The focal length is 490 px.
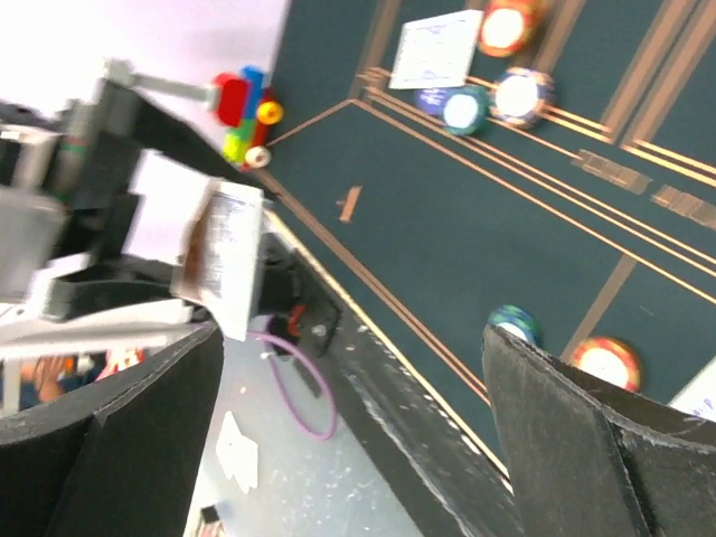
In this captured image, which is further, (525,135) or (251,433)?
(251,433)

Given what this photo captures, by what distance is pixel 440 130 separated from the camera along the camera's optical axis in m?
0.44

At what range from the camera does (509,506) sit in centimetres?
37.7

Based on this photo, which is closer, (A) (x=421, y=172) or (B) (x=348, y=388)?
(A) (x=421, y=172)

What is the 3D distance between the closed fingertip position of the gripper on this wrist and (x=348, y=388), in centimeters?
39.9

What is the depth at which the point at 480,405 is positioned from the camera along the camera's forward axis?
0.40 meters

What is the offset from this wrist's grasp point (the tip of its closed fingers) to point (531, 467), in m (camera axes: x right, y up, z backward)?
(0.042, -0.016, 0.040)

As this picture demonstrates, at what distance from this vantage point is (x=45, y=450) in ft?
0.20

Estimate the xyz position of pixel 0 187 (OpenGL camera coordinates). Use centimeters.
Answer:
(-12.0, 2.7, -16.0)

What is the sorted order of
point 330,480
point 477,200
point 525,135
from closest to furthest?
1. point 525,135
2. point 477,200
3. point 330,480

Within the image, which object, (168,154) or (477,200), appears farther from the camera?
(477,200)

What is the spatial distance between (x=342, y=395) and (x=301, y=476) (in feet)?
0.48

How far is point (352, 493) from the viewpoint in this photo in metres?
0.53

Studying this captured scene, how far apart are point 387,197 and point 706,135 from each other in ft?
0.90

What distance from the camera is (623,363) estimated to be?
0.999 feet

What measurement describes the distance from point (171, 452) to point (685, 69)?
0.34 m

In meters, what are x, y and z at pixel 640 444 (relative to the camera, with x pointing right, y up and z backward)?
(0.040, -0.025, -0.068)

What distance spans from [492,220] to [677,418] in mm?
326

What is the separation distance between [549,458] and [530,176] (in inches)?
11.99

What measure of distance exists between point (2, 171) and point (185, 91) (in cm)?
49.4

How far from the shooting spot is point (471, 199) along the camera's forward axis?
0.41m

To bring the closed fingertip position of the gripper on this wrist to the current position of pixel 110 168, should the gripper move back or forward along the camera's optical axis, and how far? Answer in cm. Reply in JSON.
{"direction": "forward", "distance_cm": 8.0}

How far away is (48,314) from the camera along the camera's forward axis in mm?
219

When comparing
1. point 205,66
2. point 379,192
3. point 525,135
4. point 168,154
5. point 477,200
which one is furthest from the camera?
point 205,66

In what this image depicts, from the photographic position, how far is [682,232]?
0.944ft

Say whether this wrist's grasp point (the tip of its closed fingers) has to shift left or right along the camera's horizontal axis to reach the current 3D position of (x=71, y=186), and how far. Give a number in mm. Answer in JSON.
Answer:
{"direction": "left", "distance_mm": 125}

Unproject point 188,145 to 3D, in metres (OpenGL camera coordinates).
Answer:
(-0.089, 0.064, -0.254)
